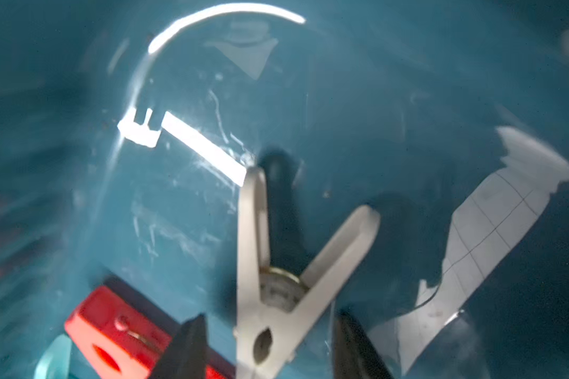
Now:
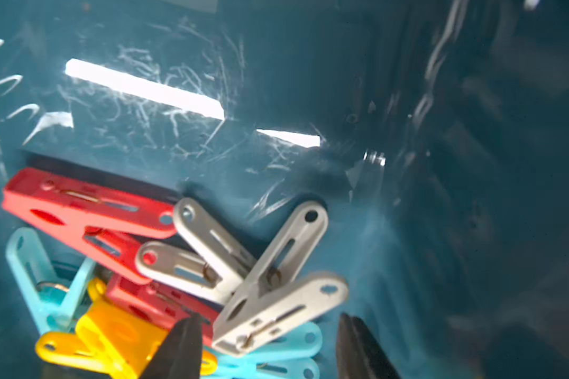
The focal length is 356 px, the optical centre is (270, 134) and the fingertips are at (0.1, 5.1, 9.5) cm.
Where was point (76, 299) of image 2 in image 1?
out of view
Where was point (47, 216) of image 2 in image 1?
[107, 358]
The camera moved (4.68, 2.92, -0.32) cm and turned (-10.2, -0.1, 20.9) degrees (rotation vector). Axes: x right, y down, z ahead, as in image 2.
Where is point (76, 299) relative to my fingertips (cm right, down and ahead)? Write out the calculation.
In image 1: out of view, so can't triangulate
Depth ≈ 13.8 cm
Right of the camera ≈ -7.5 cm
Down from the camera ≈ 6.0 cm
Offset = (right, down, depth) - fingertips = (-7.5, 6.0, 13.8) - (0.1, 5.1, 9.5) = (-7.6, 0.9, 4.3) cm
If I closed now, would that point be between the fingertips? no
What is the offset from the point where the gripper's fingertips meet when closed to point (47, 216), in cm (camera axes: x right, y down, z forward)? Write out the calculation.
In image 1: (107, 358)
Lens distortion: small
Without the rotation = (107, 358) rotated by (10.2, 0.1, -20.9) degrees = (195, 316)
Shift in x = 195 - 47 = 148 px
Pixels from centre = 195 - 270 = -75 px
Depth = (focal length · move right - pixels from centre · move ahead) / shift = (356 · 4.68 - (-75) · (-0.32)) / 148 = (1666.08 - 24) / 148 = 1642.08 / 148 = 11.1 cm
Right of the camera ≈ -6.9 cm
Down from the camera ≈ 2.4 cm
Offset = (right, down, depth) - fingertips = (-6.9, 2.4, 11.1) - (0.1, 5.1, 9.5) = (-7.0, -2.7, 1.6) cm
If I closed now, would that point be between the fingertips? no
